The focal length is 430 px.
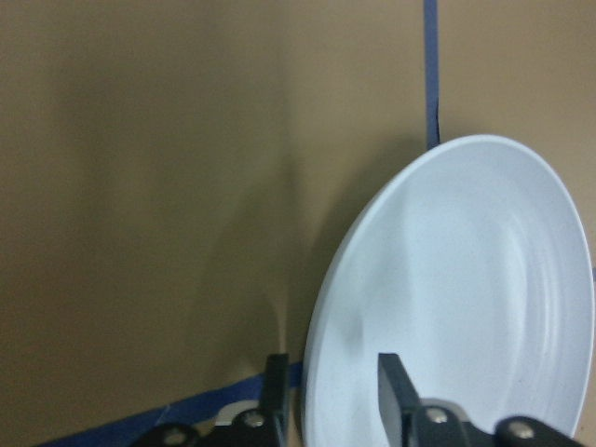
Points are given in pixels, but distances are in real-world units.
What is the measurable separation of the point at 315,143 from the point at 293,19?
0.157 feet

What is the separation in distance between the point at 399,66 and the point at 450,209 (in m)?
0.07

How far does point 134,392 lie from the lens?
0.14 m

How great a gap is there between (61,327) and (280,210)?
0.271ft

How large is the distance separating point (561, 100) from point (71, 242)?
0.946 ft

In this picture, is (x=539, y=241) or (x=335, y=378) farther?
(x=539, y=241)

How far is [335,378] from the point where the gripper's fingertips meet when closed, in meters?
0.02

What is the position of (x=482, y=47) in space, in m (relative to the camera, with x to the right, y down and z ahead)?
(0.097, -0.094, 0.229)

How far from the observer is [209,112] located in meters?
0.15

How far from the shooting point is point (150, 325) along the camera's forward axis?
0.469 ft

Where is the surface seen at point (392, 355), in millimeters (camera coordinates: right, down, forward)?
(33, 47, 155)

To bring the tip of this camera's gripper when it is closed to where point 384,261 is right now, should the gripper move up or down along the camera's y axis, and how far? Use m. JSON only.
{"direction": "up", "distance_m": 0.041}

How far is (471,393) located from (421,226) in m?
0.10

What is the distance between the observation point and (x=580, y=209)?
0.30 m

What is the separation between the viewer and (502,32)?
0.779ft

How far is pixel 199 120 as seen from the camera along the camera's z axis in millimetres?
149

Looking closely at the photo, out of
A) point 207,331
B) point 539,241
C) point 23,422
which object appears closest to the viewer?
point 23,422

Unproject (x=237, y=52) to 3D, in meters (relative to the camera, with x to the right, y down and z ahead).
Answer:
(-0.023, -0.062, 0.154)

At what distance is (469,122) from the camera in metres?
0.23

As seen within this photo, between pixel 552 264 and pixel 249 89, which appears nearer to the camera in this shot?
pixel 249 89

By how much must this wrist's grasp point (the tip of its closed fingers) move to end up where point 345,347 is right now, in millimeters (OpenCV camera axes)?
(7, -5, 24)

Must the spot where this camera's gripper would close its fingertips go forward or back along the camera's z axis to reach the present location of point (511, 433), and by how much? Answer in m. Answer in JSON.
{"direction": "back", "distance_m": 0.058}

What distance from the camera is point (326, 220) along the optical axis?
179 millimetres

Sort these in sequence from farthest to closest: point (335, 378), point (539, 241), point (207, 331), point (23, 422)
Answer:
point (539, 241) > point (335, 378) > point (207, 331) > point (23, 422)

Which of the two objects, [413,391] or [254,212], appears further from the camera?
[254,212]

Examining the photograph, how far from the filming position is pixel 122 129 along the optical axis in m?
0.14

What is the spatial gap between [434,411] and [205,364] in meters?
0.08
